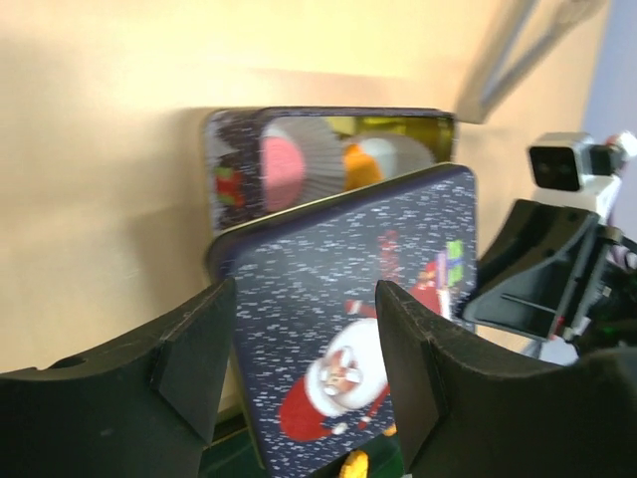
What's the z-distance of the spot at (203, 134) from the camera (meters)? 0.207 m.
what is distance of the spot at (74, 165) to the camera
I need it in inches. 6.7 in.
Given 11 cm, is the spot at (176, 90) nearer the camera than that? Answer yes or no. No.
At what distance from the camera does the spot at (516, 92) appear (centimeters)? 43.7 cm.
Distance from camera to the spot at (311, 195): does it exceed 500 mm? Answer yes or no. No.
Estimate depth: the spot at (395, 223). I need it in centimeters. 21.7 cm.
